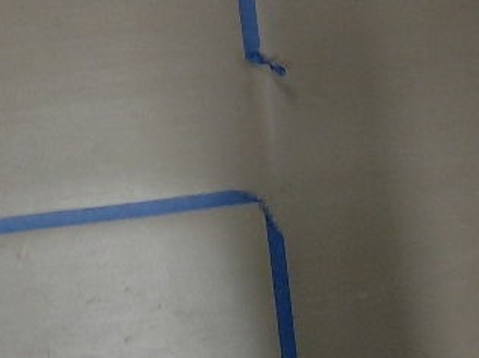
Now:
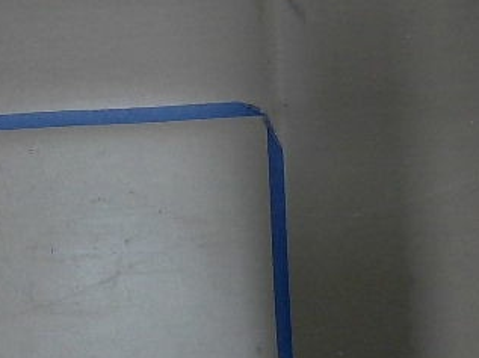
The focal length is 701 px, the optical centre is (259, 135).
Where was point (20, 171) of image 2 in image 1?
[9, 276]
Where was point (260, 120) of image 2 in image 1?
[257, 206]
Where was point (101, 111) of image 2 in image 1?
[90, 208]
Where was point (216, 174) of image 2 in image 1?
[215, 265]
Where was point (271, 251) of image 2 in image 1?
[277, 340]
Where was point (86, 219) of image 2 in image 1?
[83, 321]
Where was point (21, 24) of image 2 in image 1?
out of view
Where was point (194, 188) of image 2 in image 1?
[192, 281]
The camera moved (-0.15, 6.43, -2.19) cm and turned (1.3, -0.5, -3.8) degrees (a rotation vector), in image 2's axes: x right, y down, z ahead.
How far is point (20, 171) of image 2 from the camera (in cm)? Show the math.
Same point in image 1: (9, 276)
Lens distortion: small
With the camera's turn undone = (9, 276) rotated by (-1.3, 0.5, 3.8) degrees = (5, 275)
Shift in y = 275 − 171 = 104 px
Pixels from centre = 275 − 135 = 140 px
Depth = (focal length × move down − pixels from centre × move ahead) ÷ shift = (701 × 6.43 − 140 × (-2.19)) ÷ 104 = (4507.43 − (-306.6)) ÷ 104 = 4814.03 ÷ 104 = 46.3 cm
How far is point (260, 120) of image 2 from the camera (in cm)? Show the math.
Same point in image 1: (257, 206)
Lens distortion: small
With the camera's turn undone = (257, 206) rotated by (-1.3, 0.5, 3.8) degrees = (258, 222)
Shift in y = 222 − 120 = 102 px
Pixels from centre = 222 − 135 = 87 px
Depth = (focal length × move down − pixels from centre × move ahead) ÷ shift = (701 × 6.43 − 87 × (-2.19)) ÷ 102 = (4507.43 − (-190.53)) ÷ 102 = 4697.96 ÷ 102 = 46.1 cm
